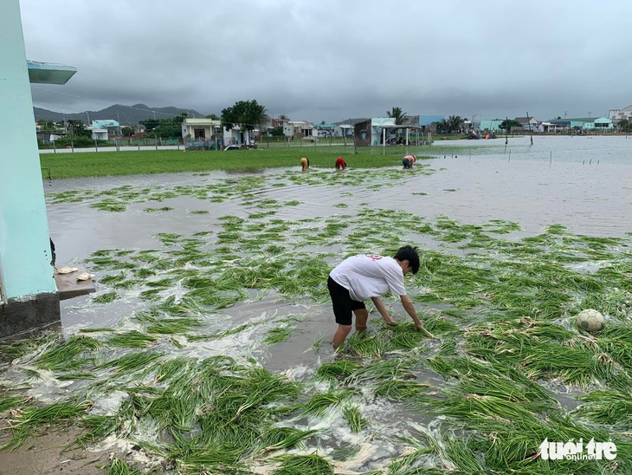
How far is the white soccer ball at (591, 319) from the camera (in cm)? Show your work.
Opposite edges: (576, 320), (604, 320)
Physical size ≈ 29.9 cm
Apparent size = 604 − 576 = 28 px
Focal length ≈ 420 px
Distance = focal length × physical size / apparent size = 420 × 29.9 / 28 = 448.5 cm
